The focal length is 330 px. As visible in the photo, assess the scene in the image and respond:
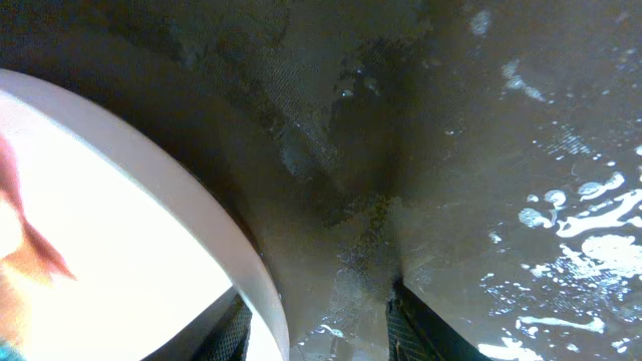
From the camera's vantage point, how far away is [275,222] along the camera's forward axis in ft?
0.317

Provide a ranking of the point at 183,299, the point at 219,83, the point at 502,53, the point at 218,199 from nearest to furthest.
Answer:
1. the point at 502,53
2. the point at 219,83
3. the point at 218,199
4. the point at 183,299

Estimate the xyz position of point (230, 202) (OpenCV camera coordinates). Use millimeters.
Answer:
(-26, 7, 97)

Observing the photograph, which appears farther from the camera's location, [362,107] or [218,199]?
[218,199]

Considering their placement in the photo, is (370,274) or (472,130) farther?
(370,274)

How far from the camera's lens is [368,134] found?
7.3 cm

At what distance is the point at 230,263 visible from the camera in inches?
3.31

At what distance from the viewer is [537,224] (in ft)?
0.232

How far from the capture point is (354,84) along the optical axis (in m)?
0.068

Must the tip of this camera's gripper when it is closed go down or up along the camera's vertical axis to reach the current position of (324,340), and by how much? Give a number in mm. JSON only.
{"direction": "down", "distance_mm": 25}

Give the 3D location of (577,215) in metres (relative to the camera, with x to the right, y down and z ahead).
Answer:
(0.054, 0.007, 0.067)

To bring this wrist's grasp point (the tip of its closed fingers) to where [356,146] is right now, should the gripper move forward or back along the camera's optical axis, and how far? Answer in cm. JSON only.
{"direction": "back", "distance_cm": 1.9}

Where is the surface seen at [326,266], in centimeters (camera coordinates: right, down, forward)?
(0.3, 2.7, 9.9)

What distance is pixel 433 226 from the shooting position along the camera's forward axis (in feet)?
0.262

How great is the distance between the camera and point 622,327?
77 millimetres

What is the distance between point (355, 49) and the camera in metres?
0.065

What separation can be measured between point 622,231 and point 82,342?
20.3 centimetres

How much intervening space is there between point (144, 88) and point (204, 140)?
0.066ft

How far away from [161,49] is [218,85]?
0.053 ft

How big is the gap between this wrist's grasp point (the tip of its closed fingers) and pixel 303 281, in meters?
0.013

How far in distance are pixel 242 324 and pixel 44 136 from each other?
0.079 m

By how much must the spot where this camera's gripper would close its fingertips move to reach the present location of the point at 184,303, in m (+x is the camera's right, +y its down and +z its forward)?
(-0.050, 0.012, 0.027)

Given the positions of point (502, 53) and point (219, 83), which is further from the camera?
point (219, 83)

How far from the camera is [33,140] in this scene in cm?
9.6

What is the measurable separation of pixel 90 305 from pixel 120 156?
107mm

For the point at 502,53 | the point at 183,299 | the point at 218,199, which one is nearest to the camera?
the point at 502,53

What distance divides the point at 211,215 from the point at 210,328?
2.9 centimetres
